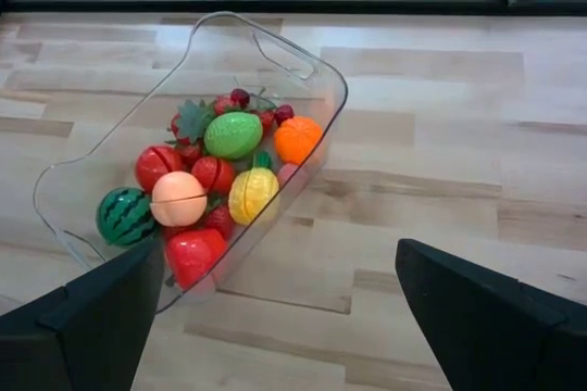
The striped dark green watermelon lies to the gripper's left.
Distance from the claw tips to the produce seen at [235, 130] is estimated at 259 mm.
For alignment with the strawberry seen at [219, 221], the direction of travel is left.
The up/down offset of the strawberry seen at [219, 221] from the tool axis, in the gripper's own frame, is 90 mm down.
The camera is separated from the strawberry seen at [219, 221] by 346 mm.
